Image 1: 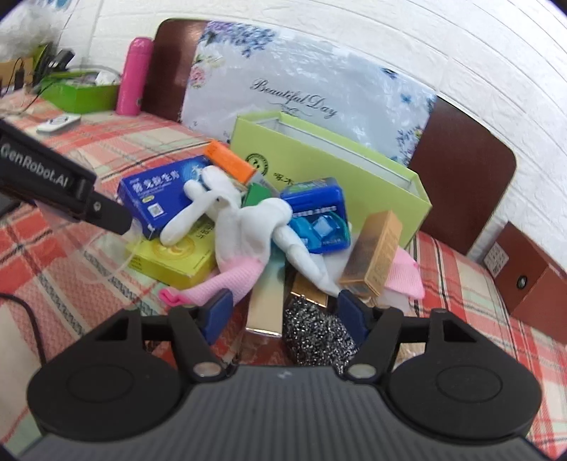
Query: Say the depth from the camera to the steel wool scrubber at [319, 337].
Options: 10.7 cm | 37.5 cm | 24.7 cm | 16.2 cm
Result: 16.2 cm
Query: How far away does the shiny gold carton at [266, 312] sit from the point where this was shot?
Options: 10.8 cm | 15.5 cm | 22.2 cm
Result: 15.5 cm
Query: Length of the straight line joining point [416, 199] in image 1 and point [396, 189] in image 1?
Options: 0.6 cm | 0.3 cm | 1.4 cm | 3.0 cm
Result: 3.0 cm
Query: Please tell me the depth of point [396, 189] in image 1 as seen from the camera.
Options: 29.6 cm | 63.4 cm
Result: 29.6 cm
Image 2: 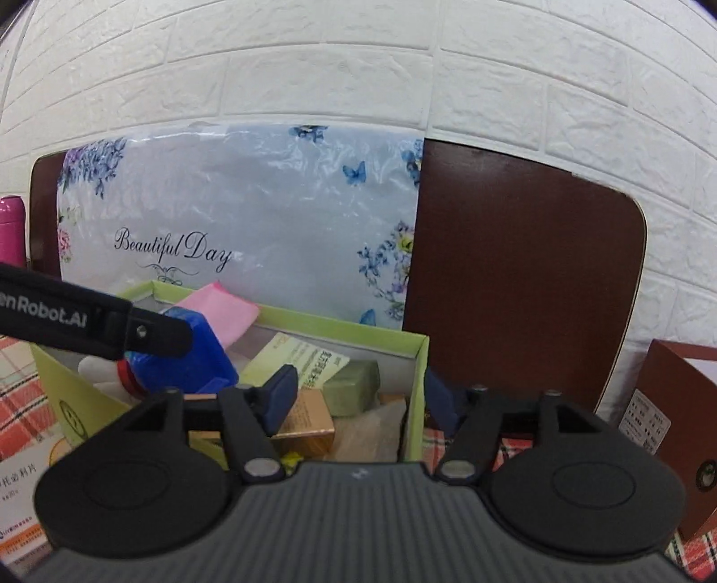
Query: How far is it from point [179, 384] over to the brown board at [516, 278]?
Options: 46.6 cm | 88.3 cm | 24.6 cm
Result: 24.6 cm
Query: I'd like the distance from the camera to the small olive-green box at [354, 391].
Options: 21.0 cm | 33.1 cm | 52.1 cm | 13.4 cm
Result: 21.0 cm
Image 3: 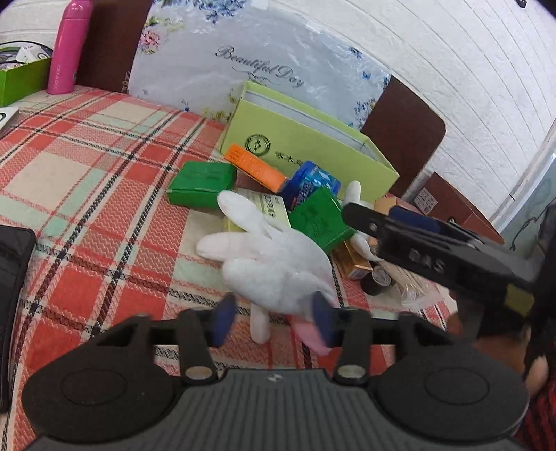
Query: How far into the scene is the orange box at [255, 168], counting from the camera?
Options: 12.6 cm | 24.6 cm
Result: 24.6 cm
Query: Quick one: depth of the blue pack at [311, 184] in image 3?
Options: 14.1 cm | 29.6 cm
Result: 29.6 cm
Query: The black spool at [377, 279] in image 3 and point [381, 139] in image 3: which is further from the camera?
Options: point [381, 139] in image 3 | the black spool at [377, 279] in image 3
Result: point [381, 139] in image 3
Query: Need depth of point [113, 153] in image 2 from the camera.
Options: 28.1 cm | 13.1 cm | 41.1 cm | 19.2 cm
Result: 28.1 cm
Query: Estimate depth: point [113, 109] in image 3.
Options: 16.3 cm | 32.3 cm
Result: 32.3 cm
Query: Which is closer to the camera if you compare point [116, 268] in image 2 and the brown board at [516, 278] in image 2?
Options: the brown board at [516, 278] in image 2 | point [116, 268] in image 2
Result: the brown board at [516, 278] in image 2
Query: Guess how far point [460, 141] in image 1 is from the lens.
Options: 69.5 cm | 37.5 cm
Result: 37.5 cm
